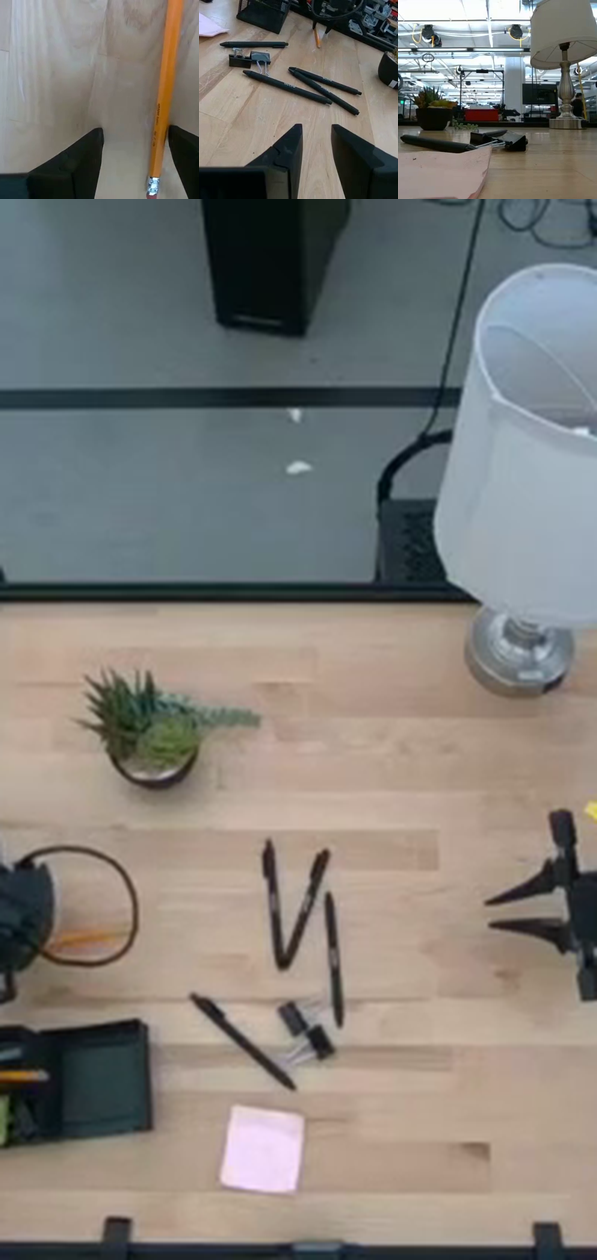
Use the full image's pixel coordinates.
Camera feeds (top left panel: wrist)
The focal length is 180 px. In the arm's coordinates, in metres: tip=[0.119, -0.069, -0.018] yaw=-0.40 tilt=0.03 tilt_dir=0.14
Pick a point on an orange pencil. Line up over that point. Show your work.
Orange pencil: pixel (162, 111)
Spot straight below the gripper: (133, 132)
Gap right in the image ~ 0.012 m
Gap up in the image ~ 0.019 m
Image right, in the arm's axes = (cos(yaw), sin(yaw)) = (cos(-0.40), sin(-0.40)) = (0.921, -0.389)
Image up, in the arm's axes = (-sin(yaw), cos(yaw)) = (0.389, 0.921)
Move = gap right * image right + gap up * image up = 0.012 * (0.921, -0.389) + 0.019 * (0.389, 0.921) = (0.018, 0.013) m
Goal = tip + move = (0.119, -0.069) + (0.018, 0.013) = (0.137, -0.056) m
Length of the move = sqrt(0.018**2 + 0.013**2) = 0.022 m
Lined up already (within 0.02 m)? 0.022 >= 0.02, so no
